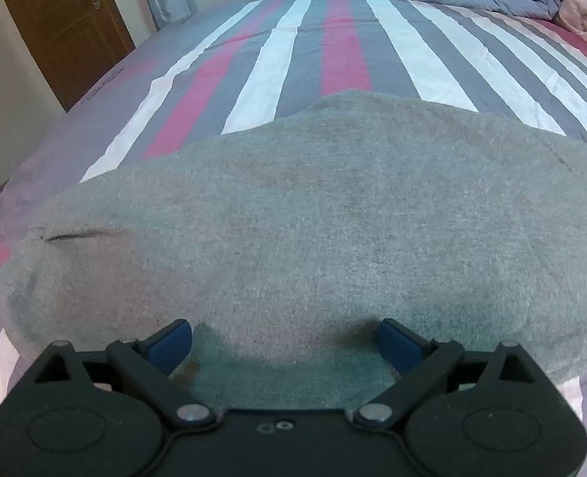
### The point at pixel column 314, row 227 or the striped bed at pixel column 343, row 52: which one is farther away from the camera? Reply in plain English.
Of the point at pixel column 314, row 227 and the striped bed at pixel column 343, row 52, the camera is farther from the striped bed.

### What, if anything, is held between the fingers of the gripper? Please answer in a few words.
Nothing is held between them.

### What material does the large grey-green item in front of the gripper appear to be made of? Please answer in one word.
Fabric

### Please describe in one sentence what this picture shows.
A piece of grey-green cloth lies on a striped cover, with a dark two-fingered gripper in the foreground.

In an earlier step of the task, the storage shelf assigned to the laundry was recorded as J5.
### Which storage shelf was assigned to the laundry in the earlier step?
The laundry was assigned to shelf J5.

